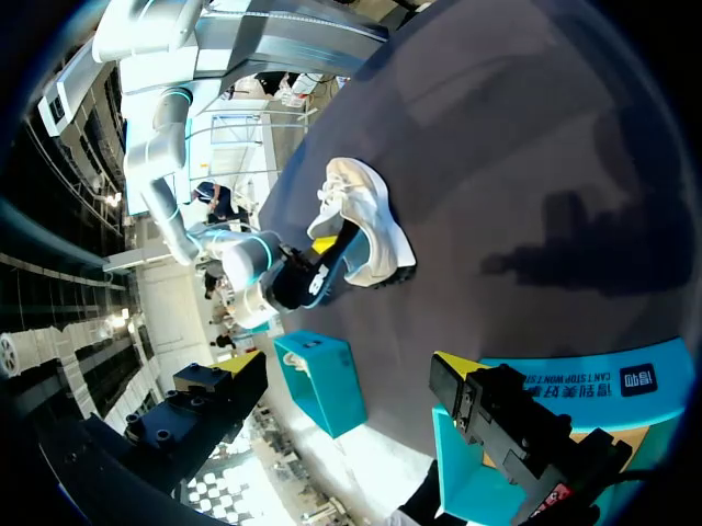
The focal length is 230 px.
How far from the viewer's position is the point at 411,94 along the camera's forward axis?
12.51 inches

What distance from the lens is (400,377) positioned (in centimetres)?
48.5

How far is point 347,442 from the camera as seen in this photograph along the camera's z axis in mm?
2861

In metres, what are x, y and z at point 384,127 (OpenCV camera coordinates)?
(0.069, -0.275, 0.390)

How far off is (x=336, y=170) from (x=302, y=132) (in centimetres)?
222.0

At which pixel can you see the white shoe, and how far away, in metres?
(361, 213), 0.381 metres

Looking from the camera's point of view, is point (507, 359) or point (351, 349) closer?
point (507, 359)

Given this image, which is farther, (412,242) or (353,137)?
(353,137)

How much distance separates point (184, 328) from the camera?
223.35 inches

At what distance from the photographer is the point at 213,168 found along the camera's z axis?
136.50 inches

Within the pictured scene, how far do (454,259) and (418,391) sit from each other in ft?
1.010

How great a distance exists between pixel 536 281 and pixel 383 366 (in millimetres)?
411

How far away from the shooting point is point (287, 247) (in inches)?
16.45

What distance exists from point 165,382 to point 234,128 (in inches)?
296.67

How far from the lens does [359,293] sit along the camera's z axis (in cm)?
56.2

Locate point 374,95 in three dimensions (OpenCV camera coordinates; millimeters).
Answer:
(53, -361, 386)

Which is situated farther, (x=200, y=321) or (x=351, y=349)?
(x=200, y=321)

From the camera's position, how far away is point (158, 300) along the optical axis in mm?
5274

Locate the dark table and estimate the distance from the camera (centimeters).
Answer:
[528,141], 19.7 centimeters

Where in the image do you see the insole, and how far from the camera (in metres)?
(342, 238), 0.395 metres
